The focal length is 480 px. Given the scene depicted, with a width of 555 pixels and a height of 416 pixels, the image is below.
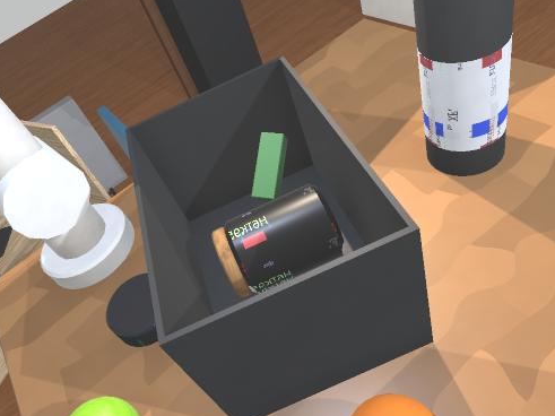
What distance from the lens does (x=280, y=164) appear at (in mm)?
541

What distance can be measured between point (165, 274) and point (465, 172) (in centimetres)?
36.9

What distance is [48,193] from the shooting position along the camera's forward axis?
544 millimetres

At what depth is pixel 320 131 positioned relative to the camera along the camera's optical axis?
507 millimetres

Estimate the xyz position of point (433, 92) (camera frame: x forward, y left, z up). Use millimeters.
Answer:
(516, -163, 122)

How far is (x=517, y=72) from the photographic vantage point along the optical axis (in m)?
0.676

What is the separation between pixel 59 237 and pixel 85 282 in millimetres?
69

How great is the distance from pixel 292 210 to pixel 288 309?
160 millimetres

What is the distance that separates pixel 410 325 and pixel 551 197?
0.764ft

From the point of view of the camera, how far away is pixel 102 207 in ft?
2.253

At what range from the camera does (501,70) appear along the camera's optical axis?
488mm

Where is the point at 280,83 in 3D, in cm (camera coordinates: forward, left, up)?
(56.9, -0.4, 14.7)

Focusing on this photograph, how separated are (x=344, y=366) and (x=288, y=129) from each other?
0.305 meters

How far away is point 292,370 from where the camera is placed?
0.412 metres

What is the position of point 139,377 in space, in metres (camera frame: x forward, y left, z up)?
(0.520, 0.152, -0.187)

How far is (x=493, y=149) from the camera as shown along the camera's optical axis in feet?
1.827

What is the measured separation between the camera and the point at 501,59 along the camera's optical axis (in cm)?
47.8
